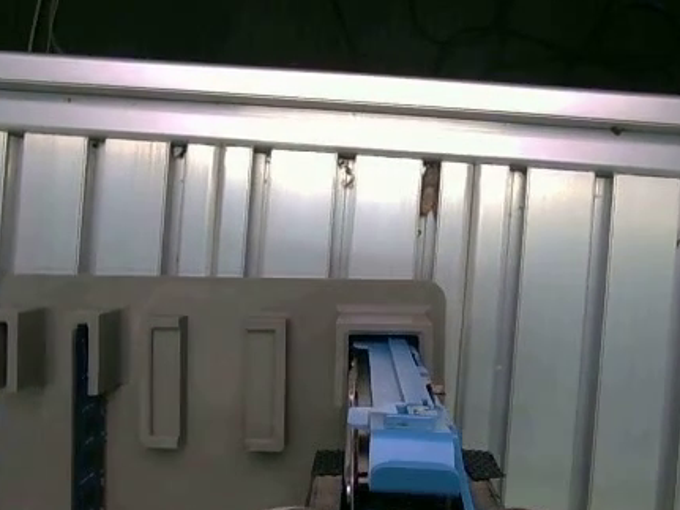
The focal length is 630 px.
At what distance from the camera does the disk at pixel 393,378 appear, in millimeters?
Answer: 196 millimeters
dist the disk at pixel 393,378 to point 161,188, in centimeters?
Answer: 16 centimeters
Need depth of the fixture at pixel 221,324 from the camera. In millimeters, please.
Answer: 288 millimeters
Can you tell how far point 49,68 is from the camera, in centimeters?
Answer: 30 centimeters
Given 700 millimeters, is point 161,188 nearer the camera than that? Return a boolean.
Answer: true
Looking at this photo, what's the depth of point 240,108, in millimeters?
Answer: 297 millimeters
